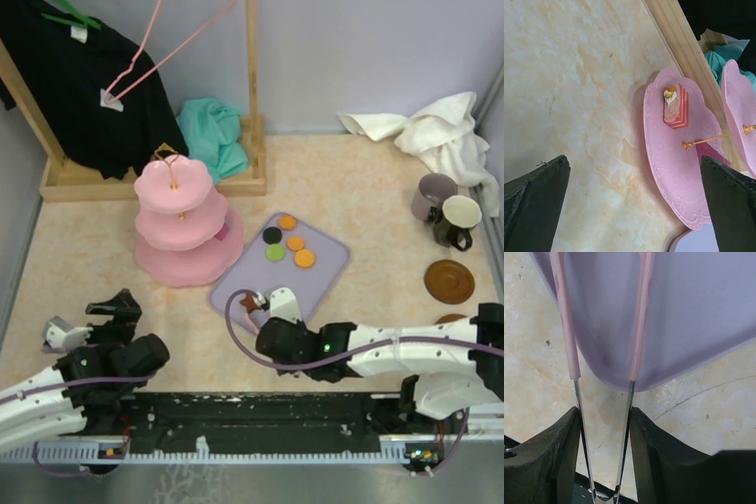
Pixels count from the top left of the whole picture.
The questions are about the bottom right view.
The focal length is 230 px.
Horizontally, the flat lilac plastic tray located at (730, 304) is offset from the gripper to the right.
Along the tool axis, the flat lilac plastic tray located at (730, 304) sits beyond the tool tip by 6 cm.
